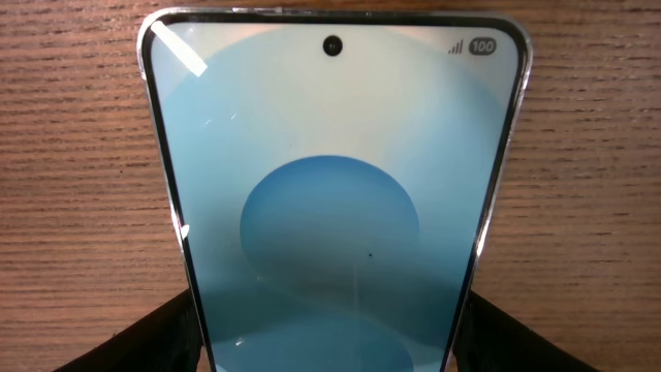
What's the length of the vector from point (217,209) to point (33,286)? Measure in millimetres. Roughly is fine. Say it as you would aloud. sixty-eight millimetres
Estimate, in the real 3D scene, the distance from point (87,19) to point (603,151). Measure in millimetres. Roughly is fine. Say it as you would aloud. one hundred sixteen millimetres
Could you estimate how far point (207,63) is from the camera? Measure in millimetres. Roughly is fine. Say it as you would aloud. sixty-four millimetres
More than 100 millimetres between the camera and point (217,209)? nope
